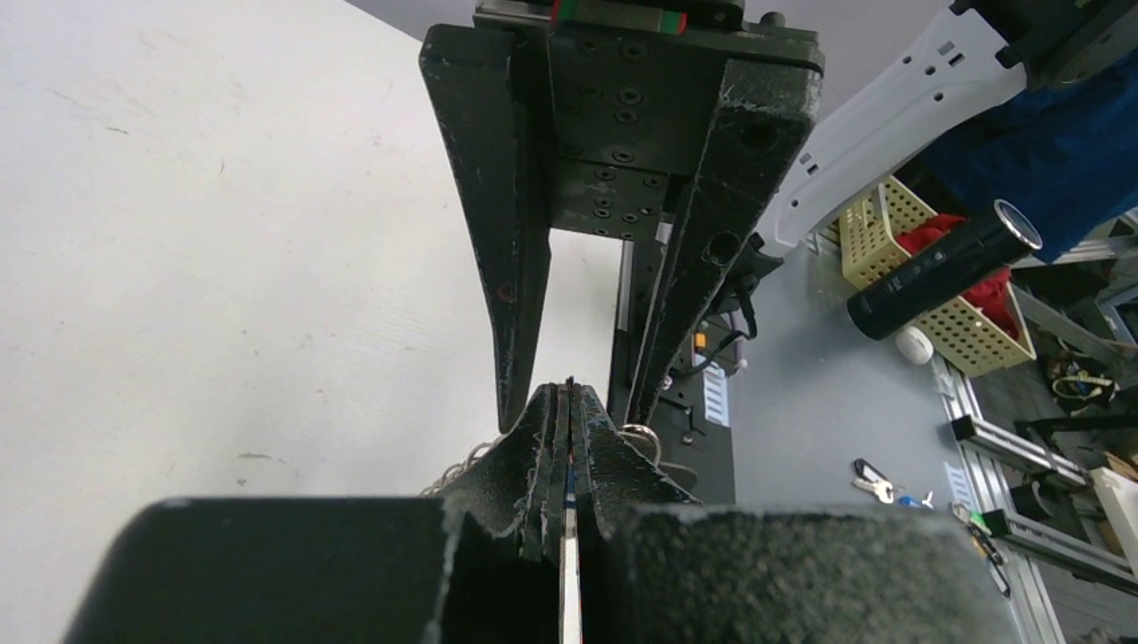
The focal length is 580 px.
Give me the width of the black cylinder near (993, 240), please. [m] Roughly 0.065 m.
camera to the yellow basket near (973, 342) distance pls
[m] Roughly 0.815 m.
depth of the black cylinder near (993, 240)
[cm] Roughly 63.7 cm.
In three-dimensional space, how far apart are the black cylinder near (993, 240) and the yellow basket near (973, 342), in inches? Roughly 9.2 in.
